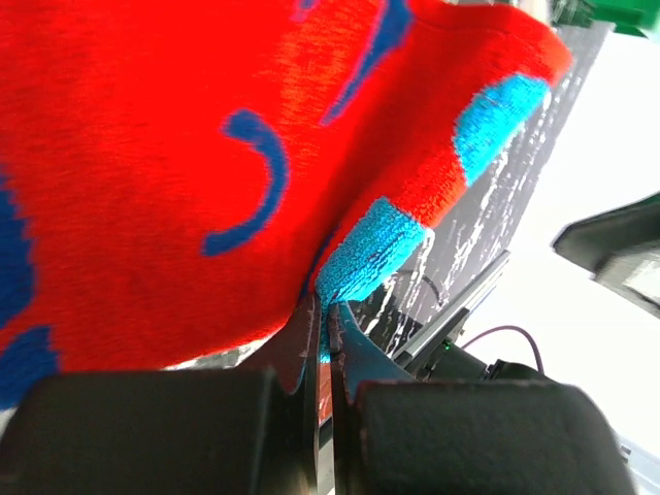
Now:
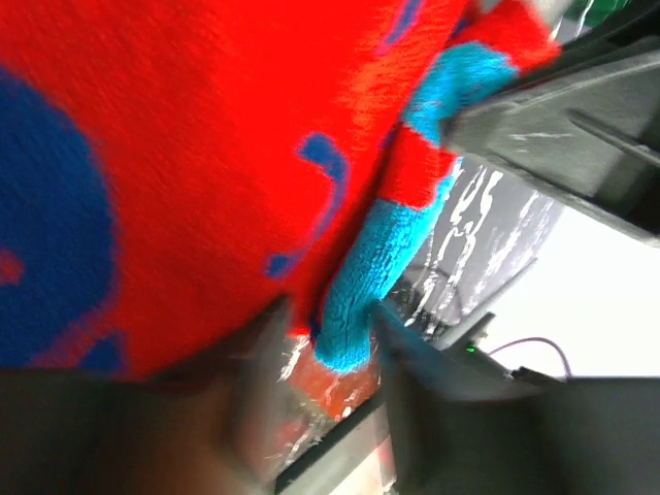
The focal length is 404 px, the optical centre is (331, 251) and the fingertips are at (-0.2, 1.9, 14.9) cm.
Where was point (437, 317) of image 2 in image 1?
[405, 316]
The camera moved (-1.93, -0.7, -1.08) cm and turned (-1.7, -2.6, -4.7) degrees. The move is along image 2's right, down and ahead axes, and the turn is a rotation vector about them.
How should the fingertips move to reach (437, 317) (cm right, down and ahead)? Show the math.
Match in image 1: (405, 316)
Lens distortion: small
Without the rotation = (405, 316) rotated by (1.7, 2.6, 4.7) degrees = (419, 311)
Disparity in x = 419 - 437 = -18 px
Pixels from centre = 419 - 331 = 88 px
Depth = (focal length · move right - pixels from centre · move ahead) / disparity = (404 · (-1.93) - 88 · (-1.08)) / (-18) = (-779.72 - (-95.04)) / (-18) = -684.68 / (-18) = 38.0 cm
Right of the camera = (x - centre x) · depth / focal length = (437 - 331) · 38.0 / 404 = 10.0 cm
Down from the camera = (y - centre y) · depth / focal length = (317 - 251) · 38.0 / 404 = 6.2 cm
From the fingertips = (right, down, depth) - fingertips = (10.0, 6.2, 38.0) - (-0.2, 1.9, 14.9) = (10.2, 4.3, 23.1) cm
Between the fingers? no
